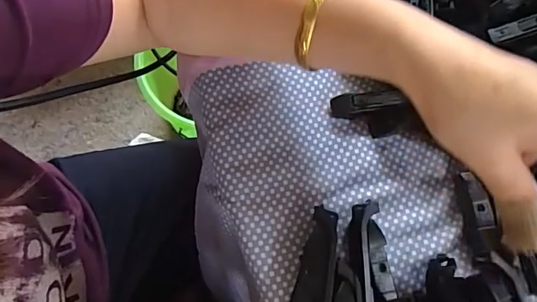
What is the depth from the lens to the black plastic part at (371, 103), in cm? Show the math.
Opposite edges: (329, 107), (405, 102)
Real span across the line of sight ≈ 5.4 cm
Span in the image = √((405 - 329)² + (107 - 102)²) = 76 px
Focal length ≈ 440 px
Distance = focal length · real span / span in the image = 440 · 5.4 / 76 = 31.3 cm
